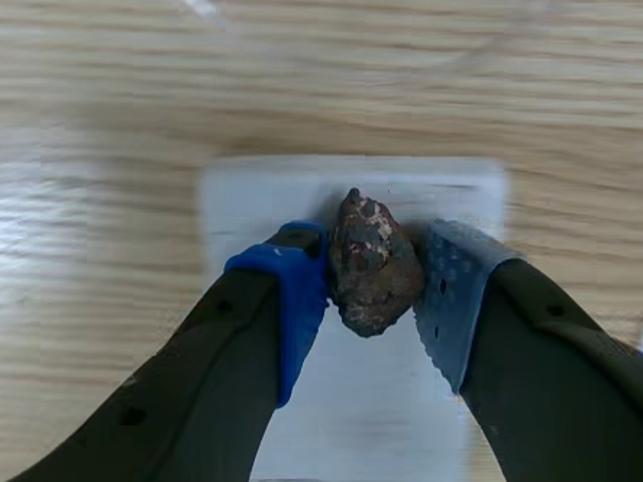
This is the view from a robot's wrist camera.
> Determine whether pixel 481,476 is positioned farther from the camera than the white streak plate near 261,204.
Yes
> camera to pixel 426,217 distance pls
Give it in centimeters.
12 cm
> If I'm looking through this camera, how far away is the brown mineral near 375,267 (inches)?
5 in
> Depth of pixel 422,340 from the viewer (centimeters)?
14 cm
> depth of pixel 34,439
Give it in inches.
6 in
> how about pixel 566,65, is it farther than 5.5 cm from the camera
Yes
